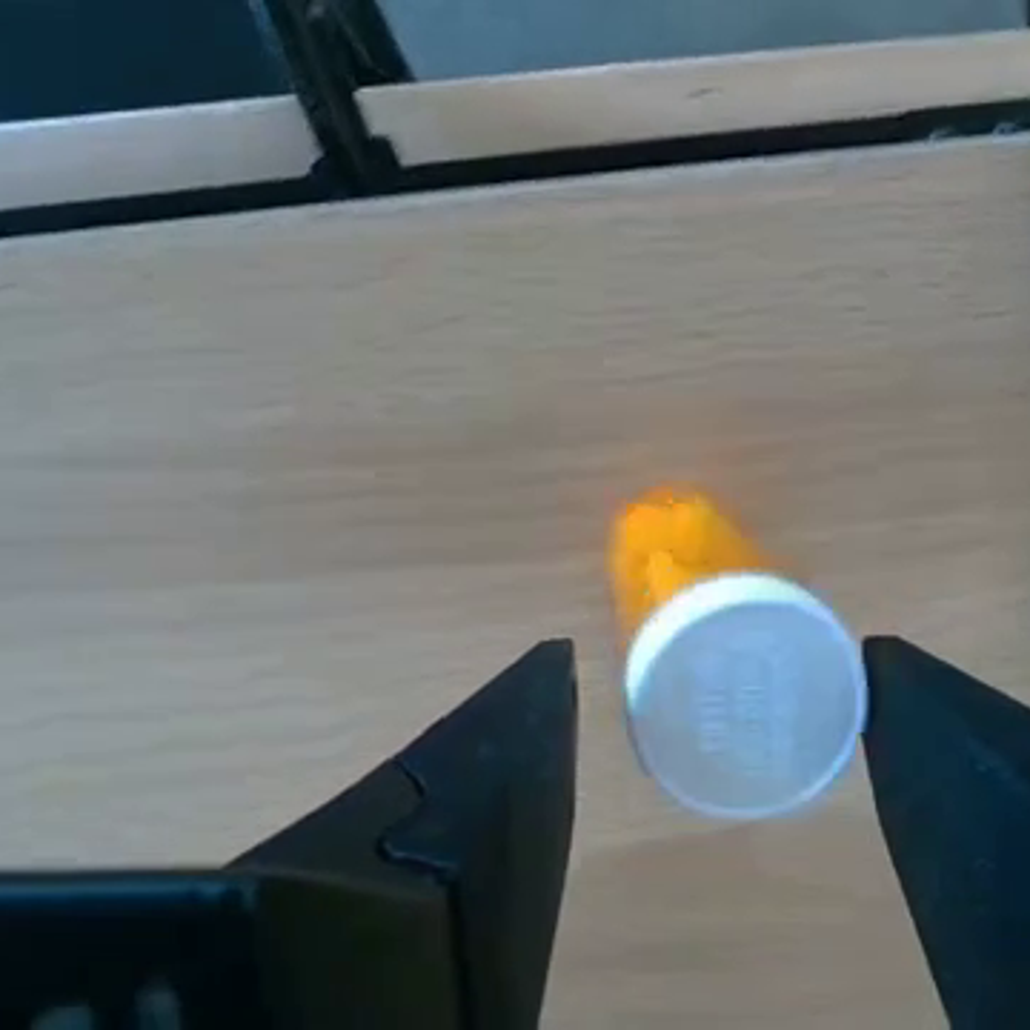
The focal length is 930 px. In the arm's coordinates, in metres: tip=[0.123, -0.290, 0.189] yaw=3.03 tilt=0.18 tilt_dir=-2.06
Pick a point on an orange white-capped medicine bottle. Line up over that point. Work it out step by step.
Orange white-capped medicine bottle: at (745, 656)
Going straight down, the gripper lands at: (736, 674)
Offset right in the image ≈ -0.001 m
Offset up in the image ≈ 0.006 m
Image right, in the arm's axes = (cos(yaw), sin(yaw)) = (cos(3.03), sin(3.03)) = (-0.994, 0.111)
Image up, in the arm's axes = (-sin(yaw), cos(yaw)) = (-0.111, -0.994)
Move = offset right · image right + offset up · image up = -0.001 · (-0.994, 0.111) + 0.006 · (-0.111, -0.994) = (0.000, -0.006) m
Goal = tip + move = (0.123, -0.290) + (0.000, -0.006) = (0.123, -0.296) m
Length of the move = √(0.000² + (-0.006)²) = 0.006 m
Already lined up (within 0.02 m)? 0.006 < 0.02, so yes
